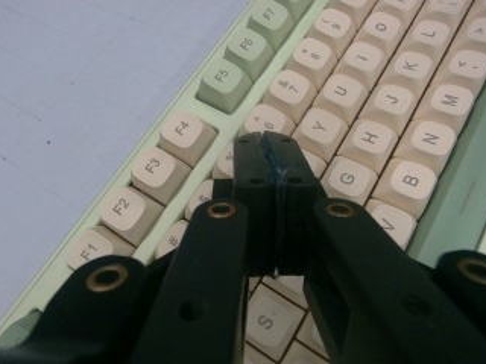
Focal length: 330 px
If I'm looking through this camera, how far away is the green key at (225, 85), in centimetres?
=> The camera is 13.6 cm from the green key at (225, 85).
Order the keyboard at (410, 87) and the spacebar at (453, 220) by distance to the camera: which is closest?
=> Going with the spacebar.
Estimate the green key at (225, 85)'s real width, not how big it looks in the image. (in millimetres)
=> Approximately 18 mm.
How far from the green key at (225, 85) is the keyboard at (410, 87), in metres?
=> It's about 0.074 m.
